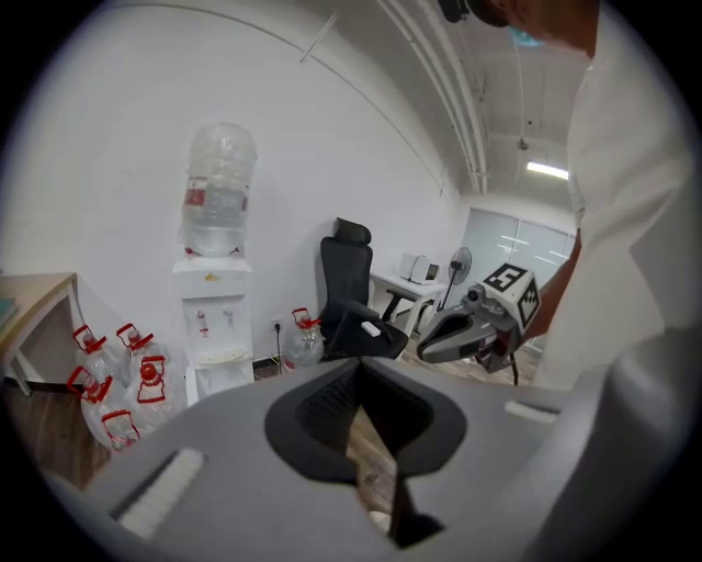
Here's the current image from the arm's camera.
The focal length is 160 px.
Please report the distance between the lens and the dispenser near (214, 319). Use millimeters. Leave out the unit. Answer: 544
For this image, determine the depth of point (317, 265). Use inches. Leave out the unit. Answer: 45.9
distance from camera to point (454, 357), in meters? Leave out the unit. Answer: 0.186
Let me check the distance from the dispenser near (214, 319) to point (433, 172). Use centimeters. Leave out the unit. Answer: 281.0
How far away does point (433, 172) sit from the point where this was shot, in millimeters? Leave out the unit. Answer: 1995
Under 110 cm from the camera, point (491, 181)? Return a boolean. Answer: False
